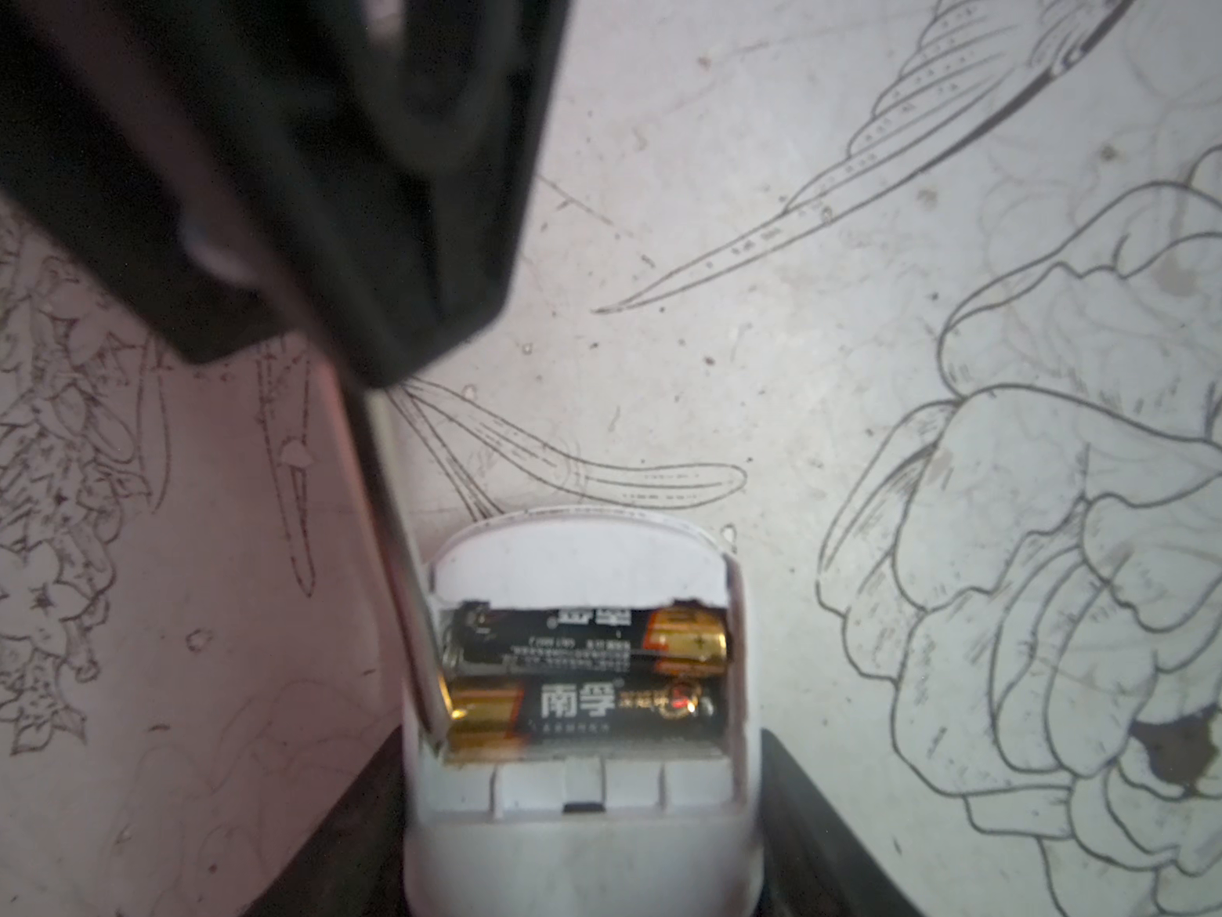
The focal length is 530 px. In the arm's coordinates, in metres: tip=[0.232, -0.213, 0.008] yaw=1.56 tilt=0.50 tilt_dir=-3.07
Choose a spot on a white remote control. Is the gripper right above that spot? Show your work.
White remote control: at (575, 863)
Spot straight below the gripper: (577, 765)
Gap right in the picture ~ 0.001 m
Gap up in the picture ~ -0.007 m
Picture right, in the arm's axes = (cos(yaw), sin(yaw)) = (cos(1.56), sin(1.56)) = (0.011, 1.000)
Picture up, in the arm's axes = (-sin(yaw), cos(yaw)) = (-1.000, 0.011)
Move = gap right * picture right + gap up * picture up = 0.001 * (0.011, 1.000) + (-0.007) * (-1.000, 0.011) = (0.007, 0.001) m
New position = tip + move = (0.232, -0.213) + (0.007, 0.001) = (0.239, -0.212) m
Distance to move = sqrt(0.007**2 + 0.001**2) = 0.007 m
Lined up (within 0.02 m)? 0.007 < 0.02, so yes
